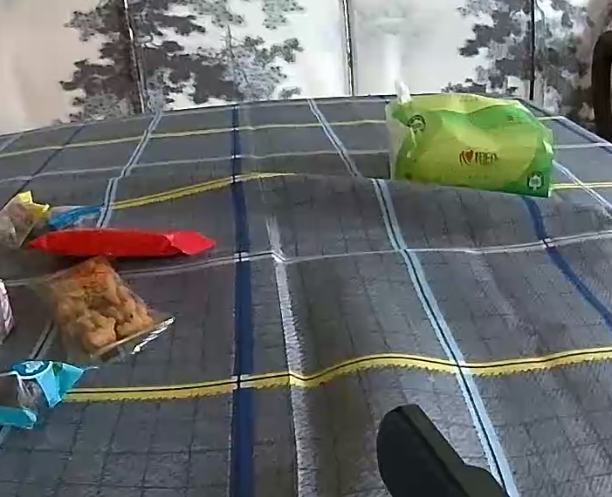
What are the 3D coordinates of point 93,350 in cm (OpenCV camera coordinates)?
(-10.2, 5.1, 24.7)

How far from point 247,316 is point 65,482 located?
134 mm

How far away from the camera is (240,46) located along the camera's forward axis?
1.128 meters

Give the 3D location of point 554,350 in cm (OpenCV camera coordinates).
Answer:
(13.2, 5.0, 25.6)

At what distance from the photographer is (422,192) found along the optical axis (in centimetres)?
39.2

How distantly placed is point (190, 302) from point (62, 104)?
100.7 centimetres

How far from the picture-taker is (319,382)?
0.239 meters

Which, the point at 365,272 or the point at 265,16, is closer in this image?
the point at 365,272

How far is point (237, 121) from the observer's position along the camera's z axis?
2.183ft

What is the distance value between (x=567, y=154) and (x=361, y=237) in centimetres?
33.5

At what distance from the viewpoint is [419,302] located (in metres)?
0.299

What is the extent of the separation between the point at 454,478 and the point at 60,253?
0.994 ft

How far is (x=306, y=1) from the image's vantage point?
43.99 inches

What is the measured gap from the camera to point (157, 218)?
0.401 metres

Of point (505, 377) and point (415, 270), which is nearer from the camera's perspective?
point (505, 377)

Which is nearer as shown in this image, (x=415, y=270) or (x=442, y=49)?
(x=415, y=270)

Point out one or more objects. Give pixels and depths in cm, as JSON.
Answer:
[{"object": "worktop", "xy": [344, 476], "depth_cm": 18.7}]

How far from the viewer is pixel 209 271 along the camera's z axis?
33.2cm
